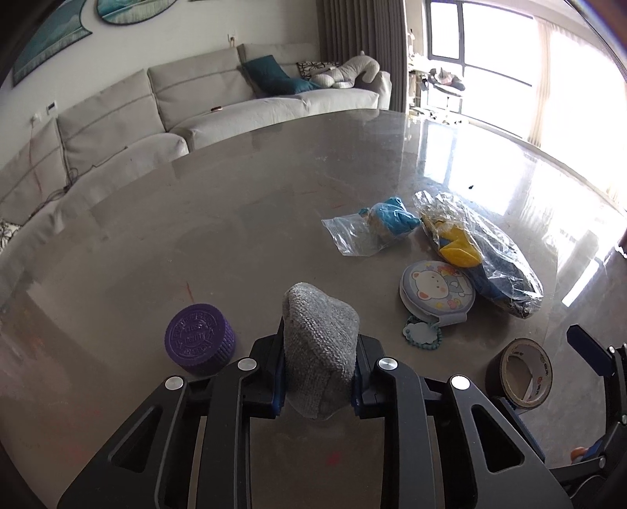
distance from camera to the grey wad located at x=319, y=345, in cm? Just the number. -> 7.6
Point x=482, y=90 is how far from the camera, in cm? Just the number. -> 221.5
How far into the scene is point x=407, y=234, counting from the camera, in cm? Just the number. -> 20.0
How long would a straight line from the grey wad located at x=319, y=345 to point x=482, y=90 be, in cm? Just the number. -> 416.3
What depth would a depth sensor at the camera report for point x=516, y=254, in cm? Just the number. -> 14.0
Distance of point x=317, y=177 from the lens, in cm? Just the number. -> 30.0
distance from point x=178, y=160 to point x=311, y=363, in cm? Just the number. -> 55.1
